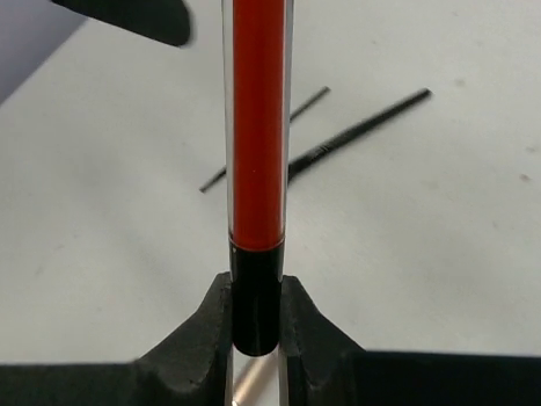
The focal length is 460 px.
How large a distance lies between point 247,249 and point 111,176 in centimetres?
43.2

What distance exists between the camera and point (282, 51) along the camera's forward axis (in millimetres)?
83

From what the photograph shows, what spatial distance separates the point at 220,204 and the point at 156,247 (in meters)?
0.076

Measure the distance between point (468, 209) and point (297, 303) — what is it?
0.303 metres

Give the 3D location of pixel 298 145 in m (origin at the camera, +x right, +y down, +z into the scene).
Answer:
(0.027, -0.055, 0.445)

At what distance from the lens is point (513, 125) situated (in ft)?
1.278

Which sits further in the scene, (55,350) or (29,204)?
(29,204)

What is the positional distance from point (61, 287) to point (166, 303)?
12.6 cm

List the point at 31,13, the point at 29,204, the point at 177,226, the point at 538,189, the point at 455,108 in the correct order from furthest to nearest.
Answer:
the point at 31,13
the point at 29,204
the point at 177,226
the point at 455,108
the point at 538,189

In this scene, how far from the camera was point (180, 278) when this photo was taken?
425 millimetres

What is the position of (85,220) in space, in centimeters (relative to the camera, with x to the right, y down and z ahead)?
(-20.1, 1.9, 48.7)

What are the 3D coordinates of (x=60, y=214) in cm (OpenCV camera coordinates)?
(-23.4, 1.2, 50.1)

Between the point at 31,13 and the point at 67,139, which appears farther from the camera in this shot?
the point at 31,13

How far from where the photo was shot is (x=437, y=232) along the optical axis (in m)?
0.373

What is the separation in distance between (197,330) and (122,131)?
1.531 feet

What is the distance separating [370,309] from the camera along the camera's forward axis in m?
0.365

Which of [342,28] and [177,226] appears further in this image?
[342,28]

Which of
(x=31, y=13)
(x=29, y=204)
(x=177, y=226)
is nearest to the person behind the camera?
(x=177, y=226)

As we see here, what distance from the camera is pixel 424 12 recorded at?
18.18 inches

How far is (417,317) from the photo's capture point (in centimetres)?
35.2

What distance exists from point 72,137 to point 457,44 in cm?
43.4

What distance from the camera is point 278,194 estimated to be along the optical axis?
0.100 metres

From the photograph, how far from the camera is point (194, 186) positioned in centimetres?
46.2
